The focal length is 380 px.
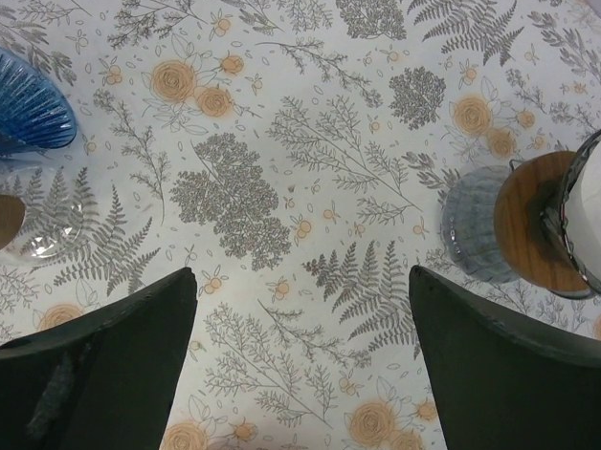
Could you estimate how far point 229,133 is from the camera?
34.6 centimetres

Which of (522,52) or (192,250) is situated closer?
(192,250)

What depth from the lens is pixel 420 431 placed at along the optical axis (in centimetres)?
35.2

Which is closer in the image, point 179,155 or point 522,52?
point 179,155

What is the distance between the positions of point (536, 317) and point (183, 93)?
405 millimetres

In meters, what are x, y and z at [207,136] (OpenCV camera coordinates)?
(-0.085, -0.081, 0.343)

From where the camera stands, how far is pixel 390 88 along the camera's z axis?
363 millimetres

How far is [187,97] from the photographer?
343 millimetres

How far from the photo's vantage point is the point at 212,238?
0.34 meters

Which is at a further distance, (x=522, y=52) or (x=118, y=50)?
(x=522, y=52)

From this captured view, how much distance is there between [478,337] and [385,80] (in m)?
0.32

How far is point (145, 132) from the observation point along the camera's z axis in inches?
13.31

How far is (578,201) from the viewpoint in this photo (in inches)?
7.37

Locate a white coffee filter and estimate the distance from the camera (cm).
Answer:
(592,214), 18.0 cm

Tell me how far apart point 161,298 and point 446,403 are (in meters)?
0.09

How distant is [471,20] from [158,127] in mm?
325

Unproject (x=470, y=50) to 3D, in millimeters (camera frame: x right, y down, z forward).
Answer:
(171, -176, 373)

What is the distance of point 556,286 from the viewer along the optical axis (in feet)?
0.84
